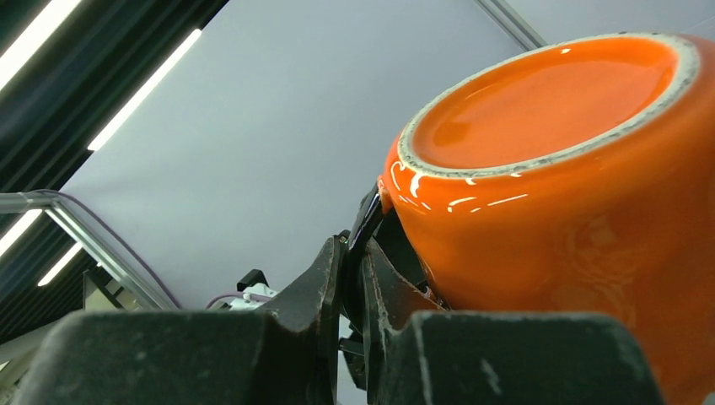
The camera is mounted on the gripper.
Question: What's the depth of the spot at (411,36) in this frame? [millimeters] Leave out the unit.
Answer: 807

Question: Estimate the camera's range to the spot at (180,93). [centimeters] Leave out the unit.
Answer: 84.0

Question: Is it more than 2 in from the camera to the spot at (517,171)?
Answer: yes

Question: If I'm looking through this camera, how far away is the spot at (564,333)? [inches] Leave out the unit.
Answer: 1.3

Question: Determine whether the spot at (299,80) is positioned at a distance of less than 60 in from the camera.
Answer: yes

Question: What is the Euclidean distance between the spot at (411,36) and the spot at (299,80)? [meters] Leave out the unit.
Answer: 0.269

